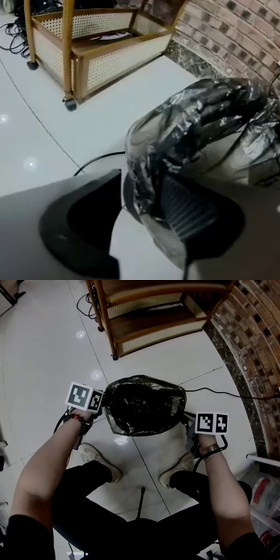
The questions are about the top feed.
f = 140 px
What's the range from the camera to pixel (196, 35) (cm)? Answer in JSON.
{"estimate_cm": 61.3}
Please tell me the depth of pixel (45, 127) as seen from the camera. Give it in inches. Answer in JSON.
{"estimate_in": 13.9}
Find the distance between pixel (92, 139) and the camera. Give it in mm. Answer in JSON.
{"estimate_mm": 390}
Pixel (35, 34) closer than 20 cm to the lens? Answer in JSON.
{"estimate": false}
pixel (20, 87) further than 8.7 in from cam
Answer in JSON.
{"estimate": true}
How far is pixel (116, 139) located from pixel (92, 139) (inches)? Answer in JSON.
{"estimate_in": 2.8}
